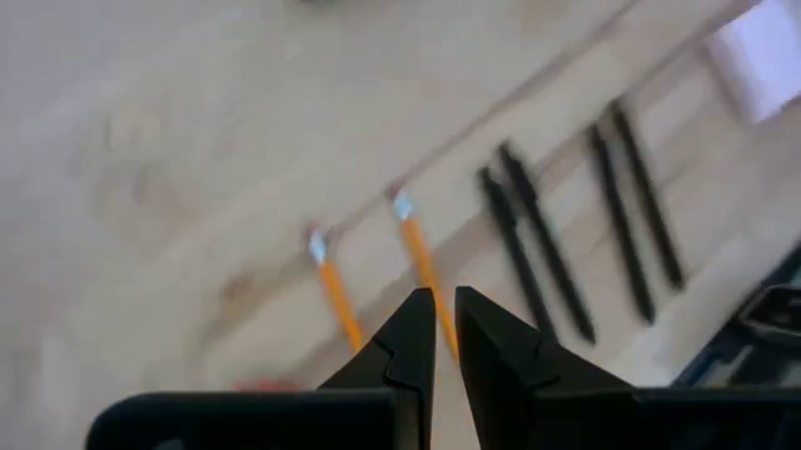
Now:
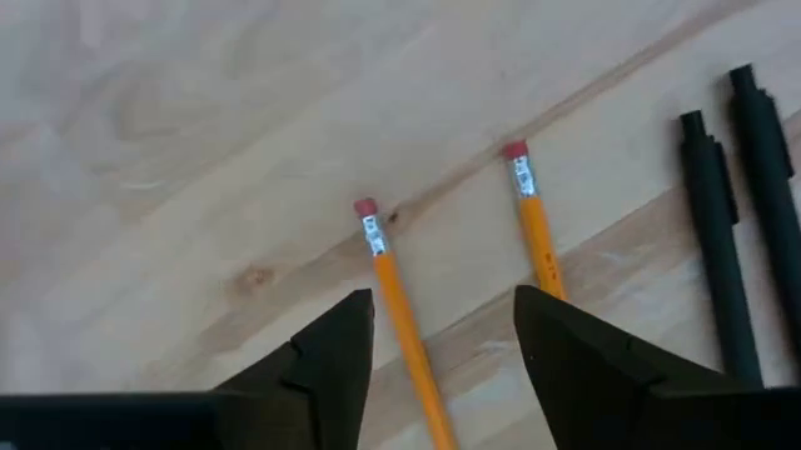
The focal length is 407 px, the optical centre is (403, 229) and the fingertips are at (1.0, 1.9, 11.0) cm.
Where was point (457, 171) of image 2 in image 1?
[365, 204]
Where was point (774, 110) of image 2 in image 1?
[521, 164]
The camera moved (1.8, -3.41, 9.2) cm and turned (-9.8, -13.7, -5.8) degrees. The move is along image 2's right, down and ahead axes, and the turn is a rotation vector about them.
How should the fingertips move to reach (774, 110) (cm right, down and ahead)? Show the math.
Match in image 1: (521, 164)
Lens distortion: small
Without the rotation = (521, 164) rotated by (9.8, 13.7, 5.8) degrees = (656, 98)
Parallax in x = 656 - 774 = -118 px
Pixels from centre = 656 - 403 = 253 px
Depth = (focal length × move right - pixels from centre × move ahead) / parallax = (407 × 1.8 - 253 × 9.2) / (-118) = (732.6 - 2327.6) / (-118) = -1595 / (-118) = 13.5 cm
Right of the camera ≈ 12.5 cm
Down from the camera ≈ -4.0 cm
From the fingertips = (right, down, depth) - fingertips = (12.5, -4.0, 13.5) - (1.0, 1.9, 11.0) = (11.5, -5.9, 2.5) cm
Between the fingers? no
